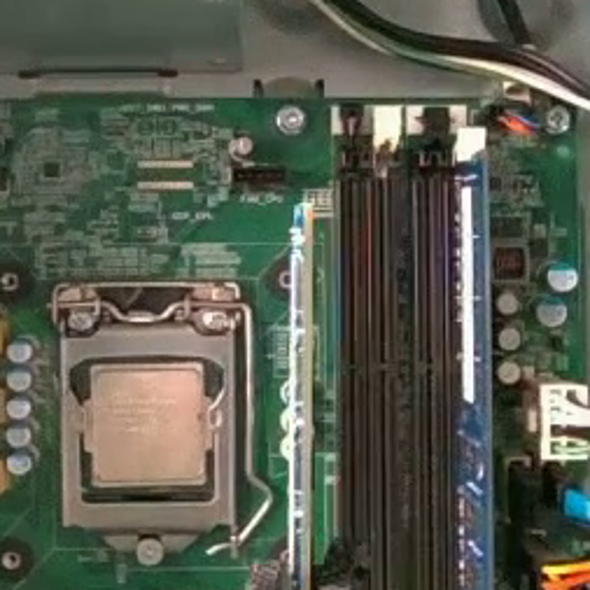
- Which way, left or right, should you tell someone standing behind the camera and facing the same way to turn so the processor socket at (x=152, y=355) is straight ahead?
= left
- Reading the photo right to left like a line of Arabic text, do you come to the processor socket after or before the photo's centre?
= after
